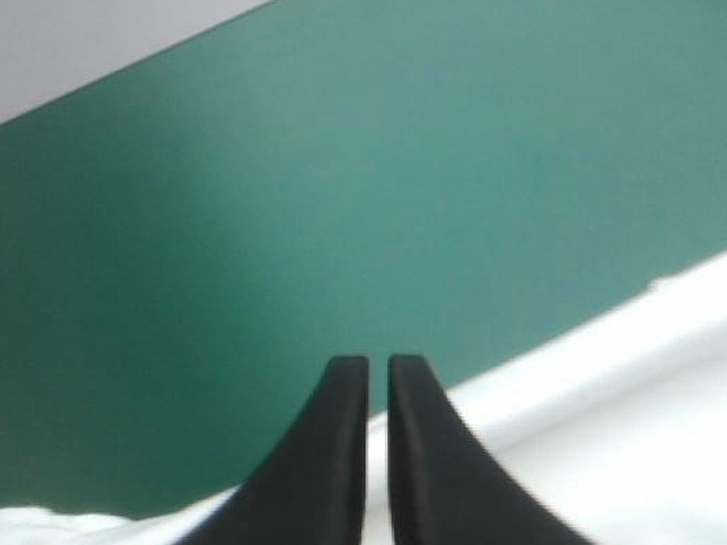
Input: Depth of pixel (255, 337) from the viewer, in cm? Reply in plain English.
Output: The range from the camera to pixel (255, 337) is 30 cm.
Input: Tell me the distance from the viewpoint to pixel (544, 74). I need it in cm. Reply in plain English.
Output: Pixel (544, 74) sits 34 cm from the camera.
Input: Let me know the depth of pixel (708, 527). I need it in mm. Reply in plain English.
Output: The distance between the lens and pixel (708, 527) is 242 mm.
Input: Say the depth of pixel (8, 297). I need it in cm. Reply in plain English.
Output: The depth of pixel (8, 297) is 34 cm.
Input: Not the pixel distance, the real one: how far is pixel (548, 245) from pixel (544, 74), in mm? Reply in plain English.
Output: distance from pixel (548, 245) to pixel (544, 74) is roughly 103 mm
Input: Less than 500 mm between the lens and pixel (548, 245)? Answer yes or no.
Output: Yes
